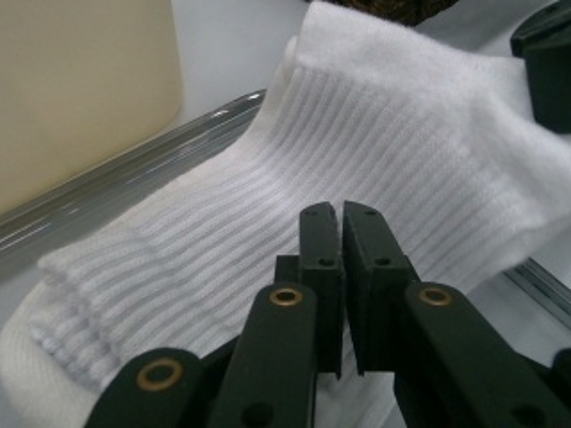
Guess how far the spot at 543,156 is from the lens. I need it in mm. ~80 mm
Guess how far the ribbed cloth at 416,134 is from the lens. I need it in mm. ~90 mm
Guess how far the spot at 145,90 is from the lens. I need it in mm. ~131 mm
Guess how far the spot at 532,288 is from the lens. I need it in mm. ~122 mm
Guess how far the spot at 91,84 is from the lens. I need it in mm. ~116 mm
Guess how far the spot at 559,34 is from the lens. I need it in mm. ~77 mm
distance camera the spot at 341,195
I need it in mm. ~103 mm
